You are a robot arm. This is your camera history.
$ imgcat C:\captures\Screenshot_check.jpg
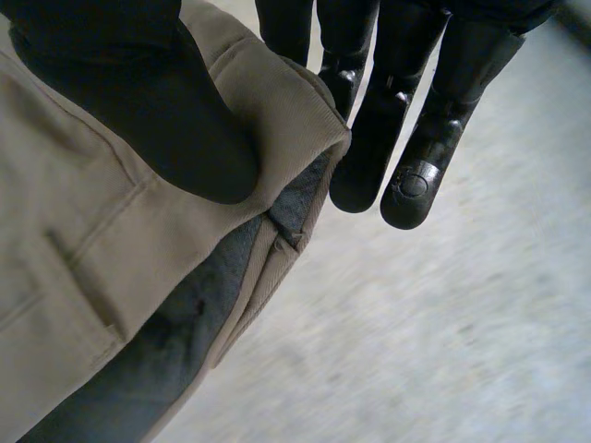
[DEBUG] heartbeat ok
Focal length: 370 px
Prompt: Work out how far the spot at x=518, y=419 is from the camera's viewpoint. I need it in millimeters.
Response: 573 mm or so.

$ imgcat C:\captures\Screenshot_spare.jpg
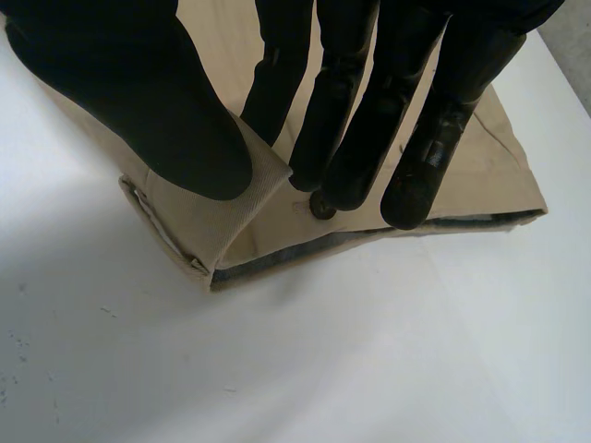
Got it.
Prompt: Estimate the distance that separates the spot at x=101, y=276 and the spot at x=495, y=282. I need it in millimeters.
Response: Looks like 278 mm.

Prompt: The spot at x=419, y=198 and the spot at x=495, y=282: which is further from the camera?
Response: I think the spot at x=495, y=282.

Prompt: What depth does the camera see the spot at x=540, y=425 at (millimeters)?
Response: 256 mm.

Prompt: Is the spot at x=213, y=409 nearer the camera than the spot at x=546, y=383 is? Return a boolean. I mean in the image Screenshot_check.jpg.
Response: True

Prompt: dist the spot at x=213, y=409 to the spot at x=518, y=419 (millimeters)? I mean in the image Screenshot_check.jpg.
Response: Just about 478 mm.

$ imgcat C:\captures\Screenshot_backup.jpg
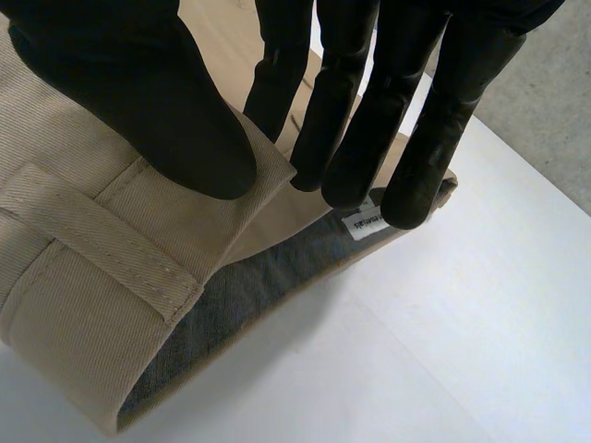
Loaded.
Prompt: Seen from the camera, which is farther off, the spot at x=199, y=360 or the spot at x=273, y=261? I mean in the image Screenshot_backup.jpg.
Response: The spot at x=273, y=261, I'd say.

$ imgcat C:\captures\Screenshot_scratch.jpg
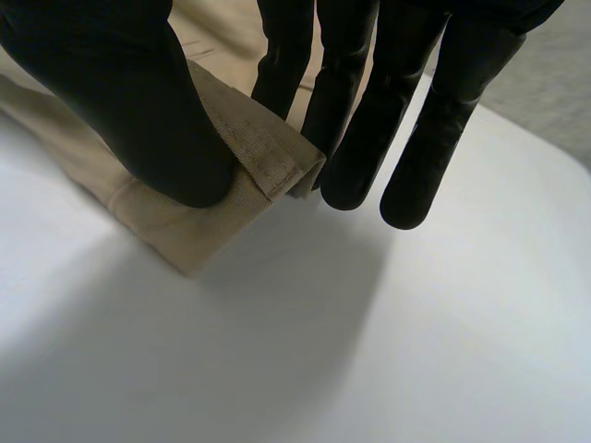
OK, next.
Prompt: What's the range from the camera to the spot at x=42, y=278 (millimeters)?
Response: About 104 mm from the camera.

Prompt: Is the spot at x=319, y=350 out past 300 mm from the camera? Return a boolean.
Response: False

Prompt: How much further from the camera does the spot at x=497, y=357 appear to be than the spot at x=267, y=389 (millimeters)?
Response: Approximately 51 mm.

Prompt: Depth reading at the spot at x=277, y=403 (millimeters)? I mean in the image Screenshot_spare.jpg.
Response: That's 168 mm.

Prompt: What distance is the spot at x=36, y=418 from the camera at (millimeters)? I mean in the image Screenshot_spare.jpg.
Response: About 127 mm.

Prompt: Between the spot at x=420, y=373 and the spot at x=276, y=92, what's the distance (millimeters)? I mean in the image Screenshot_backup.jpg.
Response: I'd say 157 mm.

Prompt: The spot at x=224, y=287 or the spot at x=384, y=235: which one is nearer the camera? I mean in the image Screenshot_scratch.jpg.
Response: I'd say the spot at x=224, y=287.

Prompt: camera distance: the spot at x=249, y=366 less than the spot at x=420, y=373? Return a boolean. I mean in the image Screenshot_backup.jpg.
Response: True

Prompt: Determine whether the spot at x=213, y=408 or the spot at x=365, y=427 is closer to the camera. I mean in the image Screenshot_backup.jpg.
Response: The spot at x=213, y=408 is nearer the lens.

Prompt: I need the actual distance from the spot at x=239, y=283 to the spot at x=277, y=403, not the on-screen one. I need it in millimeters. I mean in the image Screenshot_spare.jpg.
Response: approx 58 mm

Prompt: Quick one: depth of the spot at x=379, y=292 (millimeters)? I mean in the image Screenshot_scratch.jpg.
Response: Around 157 mm.

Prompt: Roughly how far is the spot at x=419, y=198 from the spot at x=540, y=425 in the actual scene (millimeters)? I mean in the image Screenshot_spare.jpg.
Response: My estimate is 251 mm.

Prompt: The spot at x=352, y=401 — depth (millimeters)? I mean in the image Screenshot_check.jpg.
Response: Its depth is about 553 mm.

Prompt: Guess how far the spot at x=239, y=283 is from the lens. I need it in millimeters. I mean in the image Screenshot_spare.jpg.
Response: Around 180 mm.

